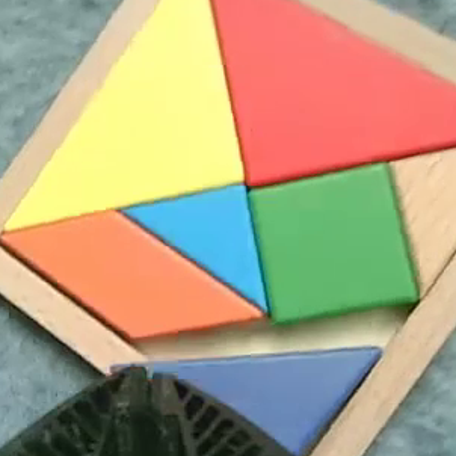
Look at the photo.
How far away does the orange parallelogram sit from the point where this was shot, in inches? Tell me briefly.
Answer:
Somewhere near 7.0 inches.
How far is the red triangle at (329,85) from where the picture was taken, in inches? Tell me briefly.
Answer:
Approximately 6.8 inches.
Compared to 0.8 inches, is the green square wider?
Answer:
yes
